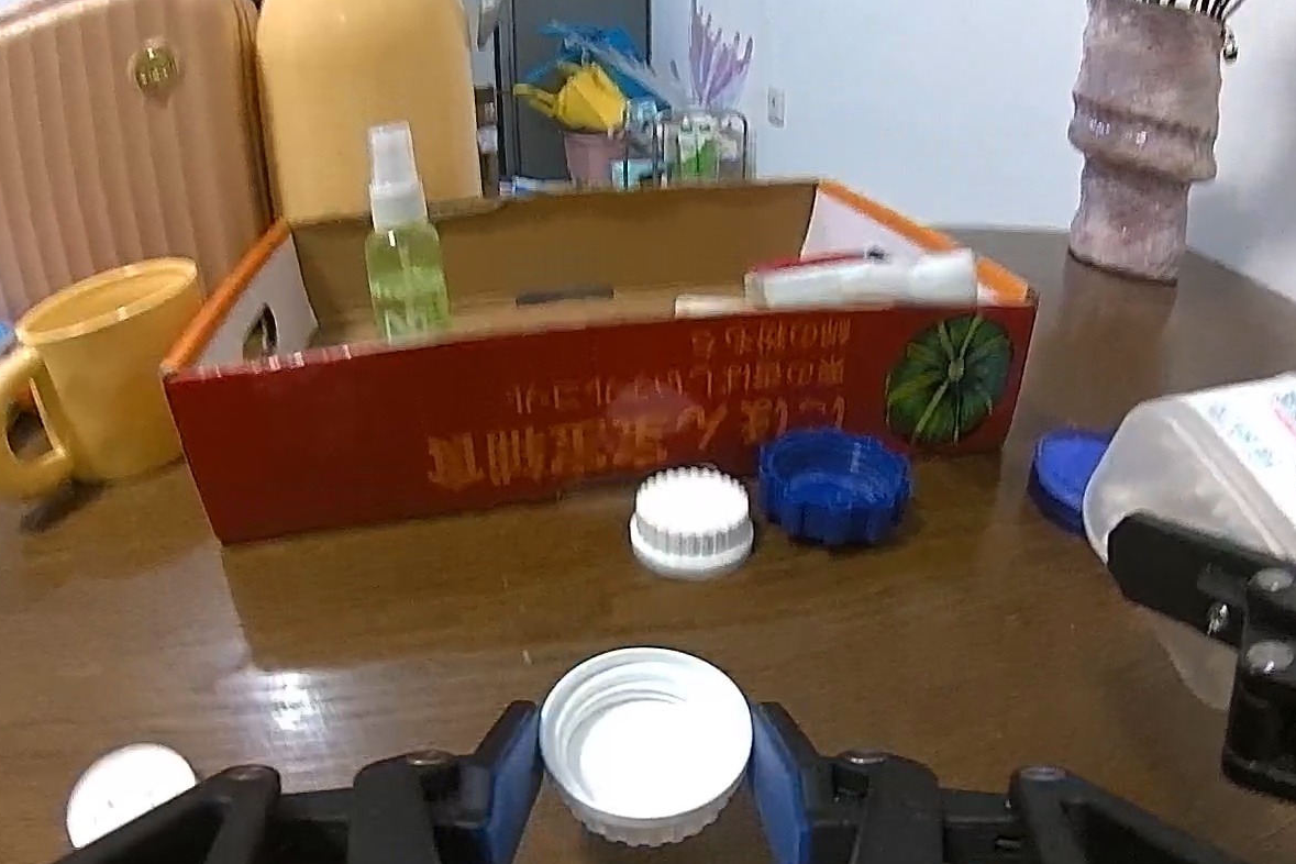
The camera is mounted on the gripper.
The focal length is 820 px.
> Suppose the picture is rotated 270 degrees counterclockwise. Is the green spray bottle near (406,251) then in the bottom or top half?
top
> If the ribbed white cap near (691,522) rolls and bumps the green spray bottle near (406,251), does the green spray bottle near (406,251) get pushed right or left as the camera sees it?
left
> Which direction, right or left, would a camera pan that heads toward the yellow mug?
left
> To group a napkin with the yellow mug, which side of the photo, right or left, should it be placed on?
left
> Tap the pink vase on its right side, camera view. Does the pink vase end up farther or closer, relative to the blue cap near (834,471)?
closer
> If this photo were printed on thin paper and viewed through the back against a light, would the yellow thermos jug appear to the left or right of the pink vase?
right
